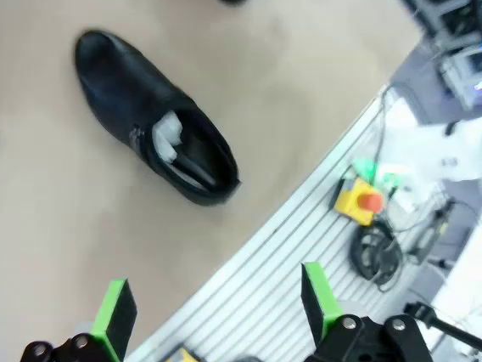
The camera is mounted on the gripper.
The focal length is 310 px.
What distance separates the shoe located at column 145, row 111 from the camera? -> I'd say 30.3 cm.
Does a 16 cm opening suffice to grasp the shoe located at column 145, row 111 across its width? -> Yep.
